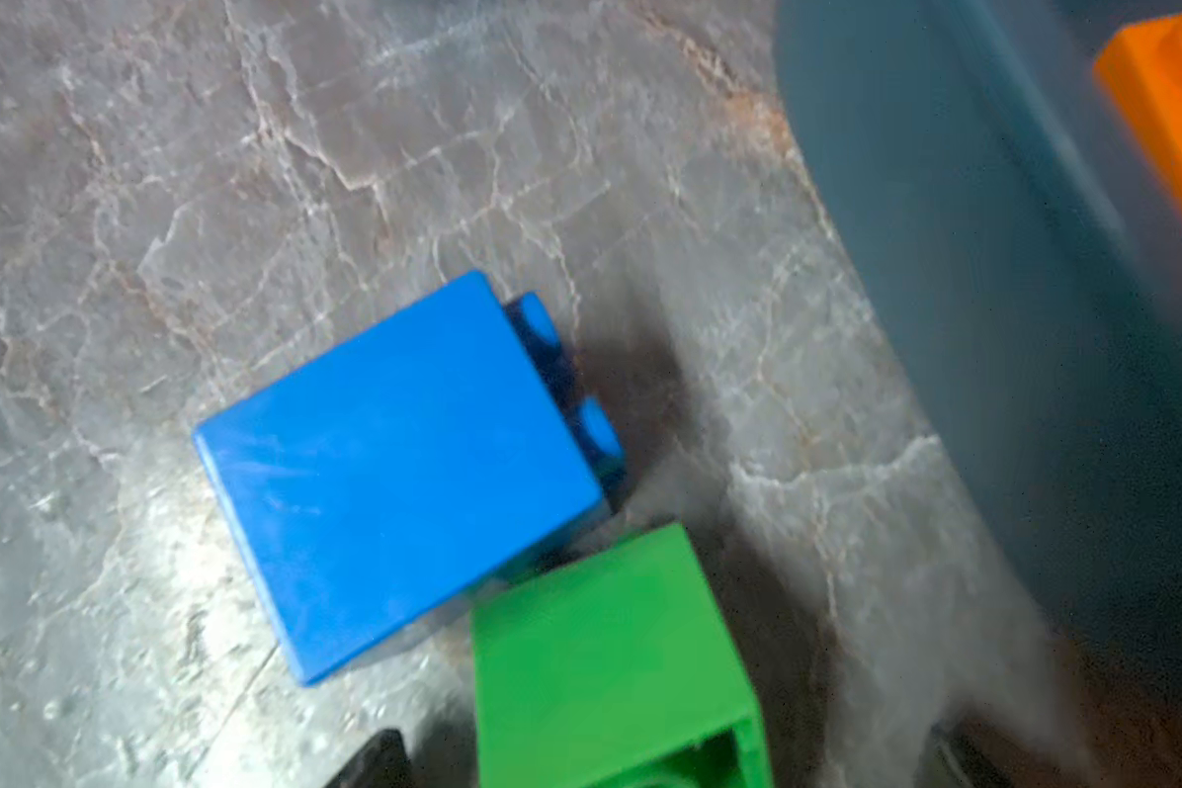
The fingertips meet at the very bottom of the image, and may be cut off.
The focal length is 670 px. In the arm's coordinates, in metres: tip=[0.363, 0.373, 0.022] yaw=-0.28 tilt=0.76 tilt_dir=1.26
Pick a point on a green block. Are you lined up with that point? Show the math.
Green block: pixel (619, 700)
Where the gripper would land if lowered vertically: (646, 774)
Offset right in the image ≈ -0.003 m
Offset up in the image ≈ 0.012 m
Image right, in the arm's axes = (cos(yaw), sin(yaw)) = (cos(-0.28), sin(-0.28)) = (0.961, -0.276)
Image up, in the arm's axes = (-sin(yaw), cos(yaw)) = (0.276, 0.961)
Move = offset right × image right + offset up × image up = -0.003 × (0.961, -0.276) + 0.012 × (0.276, 0.961) = (0.000, 0.012) m
Target = tip + move = (0.363, 0.373) + (0.000, 0.012) = (0.363, 0.385) m
Length of the move = √(0.000² + 0.012²) = 0.012 m
Lined up (within 0.02 m)? 0.012 < 0.02, so yes
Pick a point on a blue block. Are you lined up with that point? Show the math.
Blue block: pixel (394, 466)
Where the gripper would land if lowered vertically: (646, 774)
Offset right in the image ≈ -0.029 m
Offset up in the image ≈ 0.036 m
Image right, in the arm's axes = (cos(yaw), sin(yaw)) = (cos(-0.28), sin(-0.28)) = (0.961, -0.276)
Image up, in the arm's axes = (-sin(yaw), cos(yaw)) = (0.276, 0.961)
Move = offset right × image right + offset up × image up = -0.029 × (0.961, -0.276) + 0.036 × (0.276, 0.961) = (-0.018, 0.043) m
Target = tip + move = (0.363, 0.373) + (-0.018, 0.043) = (0.345, 0.416) m
Length of the move = √((-0.018)² + 0.043²) = 0.047 m
Lined up (within 0.02 m)? 0.047 ≥ 0.02, so no
